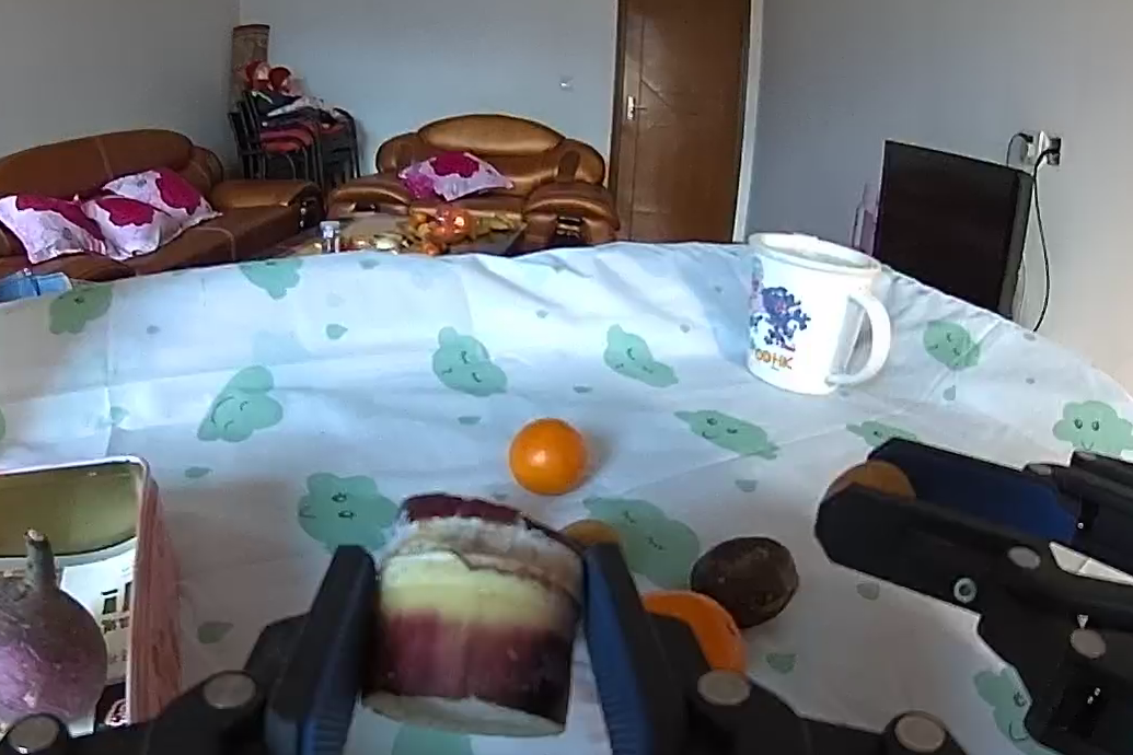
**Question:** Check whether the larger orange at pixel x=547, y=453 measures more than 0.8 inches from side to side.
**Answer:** yes

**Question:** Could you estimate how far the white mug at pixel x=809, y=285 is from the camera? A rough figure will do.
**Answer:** 16 inches

